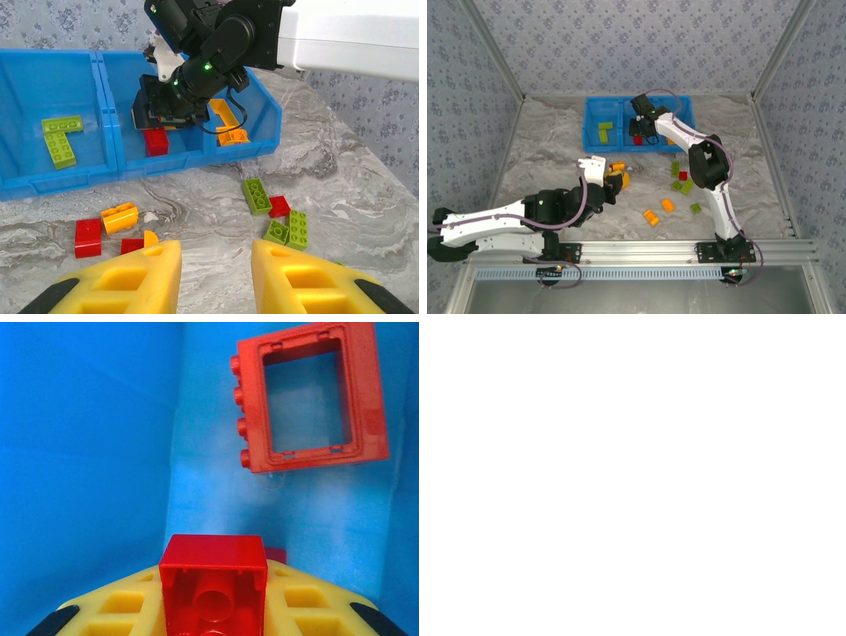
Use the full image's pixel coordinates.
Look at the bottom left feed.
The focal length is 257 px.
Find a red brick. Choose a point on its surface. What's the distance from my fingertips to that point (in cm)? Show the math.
Where the fingertips would meet: at (213, 576), depth ≈ 9.3 cm
Red brick: at (213, 580), depth ≈ 7.4 cm
Forward = object depth - fingertip depth = 7.4 - 9.3 = -1.9 cm
Right of the fingertips ≈ 0.0 cm
Down from the fingertips ≈ -0.6 cm
Total distance = sqrt(forward^2 + right^2 + down^2) = sqrt((-1.9)^2 + 0.0^2 + (-0.6)^2) = 2.0 cm
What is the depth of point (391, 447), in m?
0.129
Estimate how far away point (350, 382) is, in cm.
10.9
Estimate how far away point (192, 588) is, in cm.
7.7
